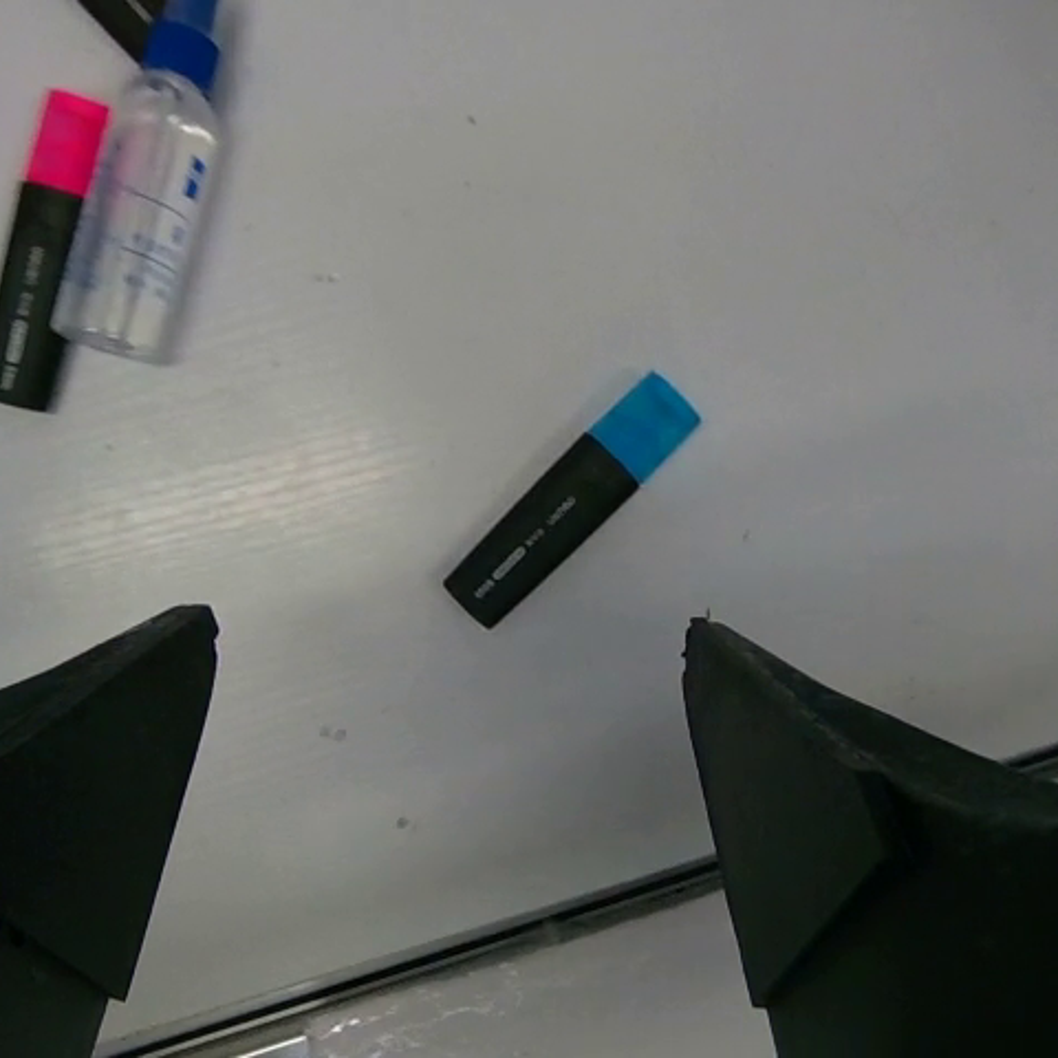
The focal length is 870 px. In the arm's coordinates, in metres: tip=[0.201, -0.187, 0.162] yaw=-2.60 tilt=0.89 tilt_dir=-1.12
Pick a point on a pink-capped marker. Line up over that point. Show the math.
Pink-capped marker: at (38, 247)
Where the gripper would land: (418, 586)
Offset right in the picture ~ -0.125 m
Offset up in the picture ~ 0.111 m
Picture right, in the arm's axes = (cos(yaw), sin(yaw)) = (cos(-2.60), sin(-2.60)) = (-0.857, -0.516)
Picture up, in the arm's axes = (-sin(yaw), cos(yaw)) = (0.516, -0.857)
Move = offset right * picture right + offset up * picture up = -0.125 * (-0.857, -0.516) + 0.111 * (0.516, -0.857) = (0.164, -0.031) m
New position = tip + move = (0.201, -0.187) + (0.164, -0.031) = (0.365, -0.218) m
Length of the move = sqrt(0.164**2 + (-0.031)**2) = 0.167 m
Lined up before moving (within 0.02 m)? 0.167 >= 0.02, so no
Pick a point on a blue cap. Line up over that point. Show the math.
Blue cap: at (646, 426)
Where the gripper would land: (418, 586)
Offset right in the picture ~ 0.078 m
Offset up in the picture ~ 0.056 m
Picture right, in the arm's axes = (cos(yaw), sin(yaw)) = (cos(-2.60), sin(-2.60)) = (-0.857, -0.516)
Picture up, in the arm's axes = (-sin(yaw), cos(yaw)) = (0.516, -0.857)
Move = offset right * picture right + offset up * picture up = 0.078 * (-0.857, -0.516) + 0.056 * (0.516, -0.857) = (-0.038, -0.088) m
New position = tip + move = (0.201, -0.187) + (-0.038, -0.088) = (0.163, -0.275) m
Length of the move = sqrt((-0.038)**2 + (-0.088)**2) = 0.096 m
Lined up before moving (within 0.02 m)? 0.096 >= 0.02, so no
